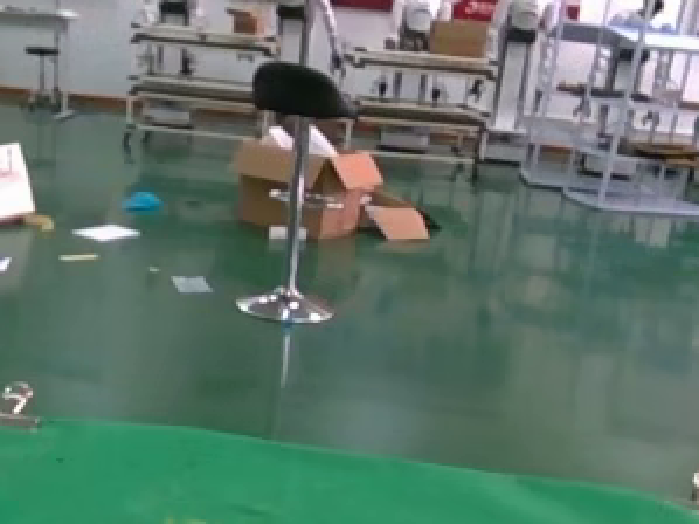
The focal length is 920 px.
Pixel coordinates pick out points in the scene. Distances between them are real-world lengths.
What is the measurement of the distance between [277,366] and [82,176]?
2.279 meters

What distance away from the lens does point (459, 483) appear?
73.3cm

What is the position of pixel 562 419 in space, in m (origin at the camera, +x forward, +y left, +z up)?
(2.565, -0.587, -0.440)

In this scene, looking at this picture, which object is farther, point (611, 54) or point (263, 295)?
point (611, 54)

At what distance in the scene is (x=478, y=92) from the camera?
530.6cm

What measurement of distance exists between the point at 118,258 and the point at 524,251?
1.743 meters

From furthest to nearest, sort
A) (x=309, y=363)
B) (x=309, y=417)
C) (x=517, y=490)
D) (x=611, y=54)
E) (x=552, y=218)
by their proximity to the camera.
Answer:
(x=611, y=54) → (x=552, y=218) → (x=309, y=363) → (x=309, y=417) → (x=517, y=490)

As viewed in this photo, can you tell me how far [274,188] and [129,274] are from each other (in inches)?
34.15

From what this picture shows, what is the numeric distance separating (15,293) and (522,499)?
2.723m

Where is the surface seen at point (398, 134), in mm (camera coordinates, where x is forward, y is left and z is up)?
(5449, -279, 738)

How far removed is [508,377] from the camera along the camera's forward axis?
280.1 centimetres

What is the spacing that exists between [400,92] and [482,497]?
15.716ft

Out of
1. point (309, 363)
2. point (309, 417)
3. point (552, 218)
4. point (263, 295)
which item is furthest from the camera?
point (552, 218)

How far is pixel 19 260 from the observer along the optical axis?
342.6 cm

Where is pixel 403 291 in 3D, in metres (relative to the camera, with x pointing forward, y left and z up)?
(3.478, -0.198, -0.113)

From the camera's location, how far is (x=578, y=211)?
4.821m

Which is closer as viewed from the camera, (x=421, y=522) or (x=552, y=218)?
(x=421, y=522)

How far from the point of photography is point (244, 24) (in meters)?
5.497

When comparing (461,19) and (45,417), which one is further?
(461,19)

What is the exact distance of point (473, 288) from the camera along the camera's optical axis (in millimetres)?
3578

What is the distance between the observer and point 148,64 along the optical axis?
559.4 cm

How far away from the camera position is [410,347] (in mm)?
2963

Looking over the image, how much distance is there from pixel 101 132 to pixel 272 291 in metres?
2.608
